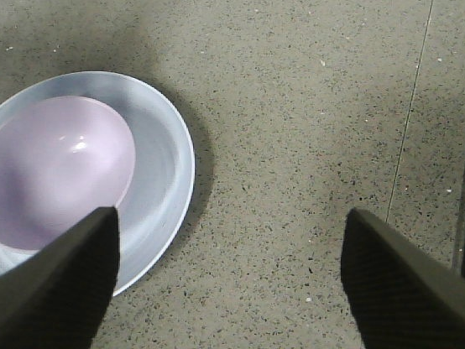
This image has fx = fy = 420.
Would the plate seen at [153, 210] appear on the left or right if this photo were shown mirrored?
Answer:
Right.
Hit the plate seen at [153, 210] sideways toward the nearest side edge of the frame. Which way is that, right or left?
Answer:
Left.
